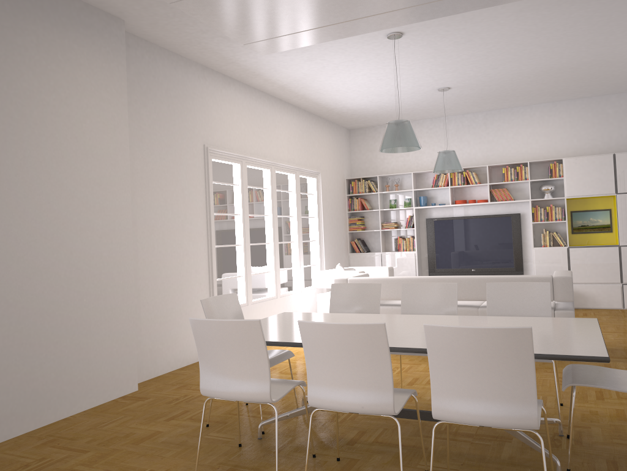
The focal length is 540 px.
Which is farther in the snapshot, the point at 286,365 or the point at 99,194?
the point at 286,365

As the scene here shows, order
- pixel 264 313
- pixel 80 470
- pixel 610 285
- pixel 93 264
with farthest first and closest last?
pixel 610 285 > pixel 264 313 > pixel 93 264 > pixel 80 470

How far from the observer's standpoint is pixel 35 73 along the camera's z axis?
4.27 metres

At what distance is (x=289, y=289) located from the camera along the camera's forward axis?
839cm

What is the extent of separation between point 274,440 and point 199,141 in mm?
3856

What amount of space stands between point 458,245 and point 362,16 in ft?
19.4

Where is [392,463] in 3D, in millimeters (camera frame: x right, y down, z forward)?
(469, 1413, 3211)

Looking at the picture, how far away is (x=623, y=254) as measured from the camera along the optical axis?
28.2 ft

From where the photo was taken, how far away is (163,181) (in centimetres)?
583

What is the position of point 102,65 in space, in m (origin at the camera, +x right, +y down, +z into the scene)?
(-1.90, -1.43, 4.90)

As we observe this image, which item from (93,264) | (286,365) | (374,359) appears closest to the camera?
(374,359)

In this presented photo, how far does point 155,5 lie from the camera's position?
488cm

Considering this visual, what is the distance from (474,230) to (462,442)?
672 cm

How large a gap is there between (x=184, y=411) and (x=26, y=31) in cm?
323

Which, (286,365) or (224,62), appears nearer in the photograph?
(286,365)

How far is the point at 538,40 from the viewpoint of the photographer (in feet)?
20.5

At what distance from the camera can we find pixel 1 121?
13.1 feet

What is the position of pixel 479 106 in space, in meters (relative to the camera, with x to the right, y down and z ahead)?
(2.88, -2.04, 9.44)

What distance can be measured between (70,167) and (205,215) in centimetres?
212

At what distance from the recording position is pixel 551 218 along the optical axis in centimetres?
912

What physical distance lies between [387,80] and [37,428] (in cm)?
586

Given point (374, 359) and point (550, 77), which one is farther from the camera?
point (550, 77)

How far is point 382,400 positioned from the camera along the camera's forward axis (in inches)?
106
